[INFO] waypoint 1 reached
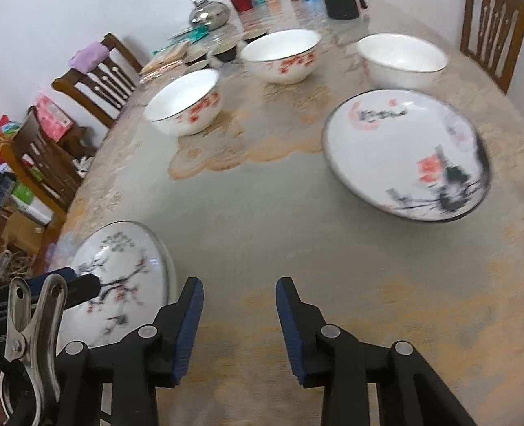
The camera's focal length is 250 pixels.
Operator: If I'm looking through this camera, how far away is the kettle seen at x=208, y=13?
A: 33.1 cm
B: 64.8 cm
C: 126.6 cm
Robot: B: 64.8 cm
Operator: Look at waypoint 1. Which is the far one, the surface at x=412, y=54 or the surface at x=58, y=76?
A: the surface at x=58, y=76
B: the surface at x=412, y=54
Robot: A: the surface at x=58, y=76
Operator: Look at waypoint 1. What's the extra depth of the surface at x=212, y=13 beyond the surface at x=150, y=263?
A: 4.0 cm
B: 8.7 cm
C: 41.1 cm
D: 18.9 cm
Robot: C: 41.1 cm
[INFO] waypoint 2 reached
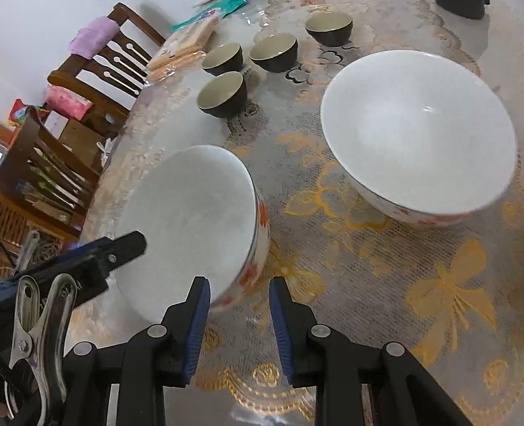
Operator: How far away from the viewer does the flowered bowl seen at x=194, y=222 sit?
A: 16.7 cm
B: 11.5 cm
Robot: A: 16.7 cm
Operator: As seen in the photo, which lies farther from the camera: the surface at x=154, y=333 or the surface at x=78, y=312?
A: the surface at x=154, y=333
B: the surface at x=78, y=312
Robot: B: the surface at x=78, y=312
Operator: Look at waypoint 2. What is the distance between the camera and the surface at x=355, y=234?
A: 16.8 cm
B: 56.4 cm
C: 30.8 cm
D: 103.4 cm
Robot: A: 16.8 cm
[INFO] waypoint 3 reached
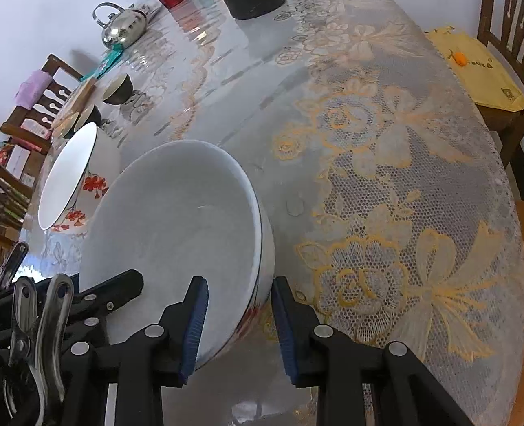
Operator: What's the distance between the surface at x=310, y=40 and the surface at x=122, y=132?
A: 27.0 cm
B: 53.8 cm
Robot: A: 27.0 cm
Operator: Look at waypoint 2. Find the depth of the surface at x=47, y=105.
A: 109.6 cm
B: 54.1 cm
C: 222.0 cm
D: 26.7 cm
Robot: A: 109.6 cm
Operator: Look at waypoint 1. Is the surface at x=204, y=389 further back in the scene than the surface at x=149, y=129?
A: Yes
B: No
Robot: B: No
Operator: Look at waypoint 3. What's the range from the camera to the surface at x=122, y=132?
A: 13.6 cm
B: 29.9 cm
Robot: B: 29.9 cm
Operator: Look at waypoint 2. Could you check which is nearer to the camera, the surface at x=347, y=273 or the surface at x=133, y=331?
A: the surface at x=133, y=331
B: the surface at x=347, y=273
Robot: B: the surface at x=347, y=273
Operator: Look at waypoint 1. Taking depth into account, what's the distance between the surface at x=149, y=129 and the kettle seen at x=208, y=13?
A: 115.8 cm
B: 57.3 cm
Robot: B: 57.3 cm
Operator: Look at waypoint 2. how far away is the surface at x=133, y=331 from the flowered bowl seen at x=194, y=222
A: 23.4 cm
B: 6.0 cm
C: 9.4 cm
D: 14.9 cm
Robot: D: 14.9 cm
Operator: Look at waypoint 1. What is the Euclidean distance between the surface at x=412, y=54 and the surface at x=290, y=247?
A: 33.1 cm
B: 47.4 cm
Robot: A: 33.1 cm
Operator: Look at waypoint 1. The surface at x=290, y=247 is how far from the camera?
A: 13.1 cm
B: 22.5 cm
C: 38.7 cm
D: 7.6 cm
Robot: B: 22.5 cm
